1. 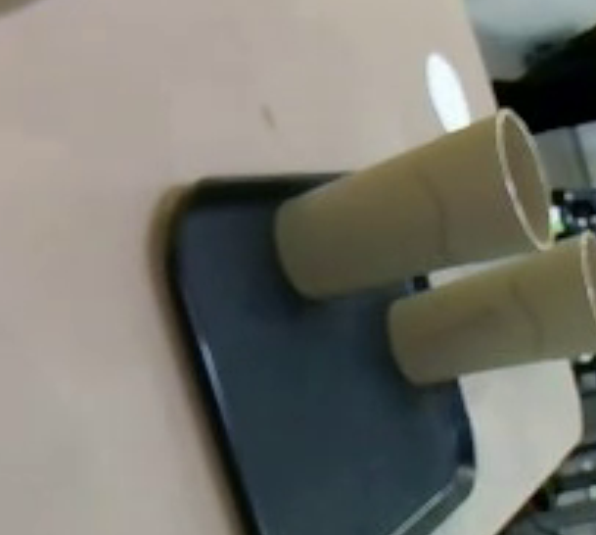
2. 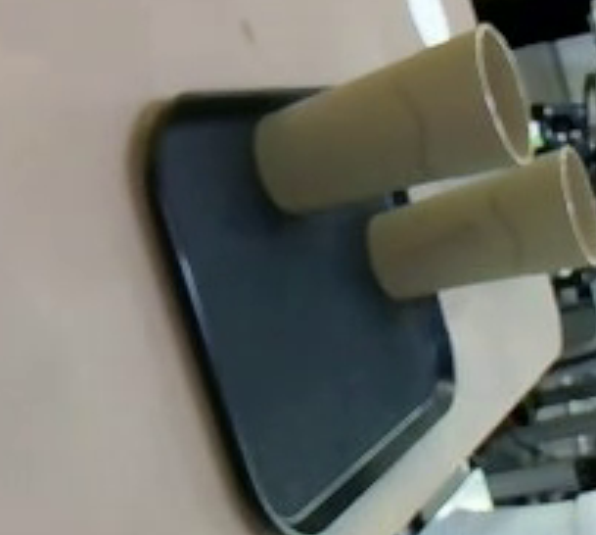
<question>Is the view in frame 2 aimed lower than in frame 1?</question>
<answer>yes</answer>
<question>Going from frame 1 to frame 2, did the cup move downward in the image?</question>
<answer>no</answer>
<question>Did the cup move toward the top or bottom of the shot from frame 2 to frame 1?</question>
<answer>bottom</answer>
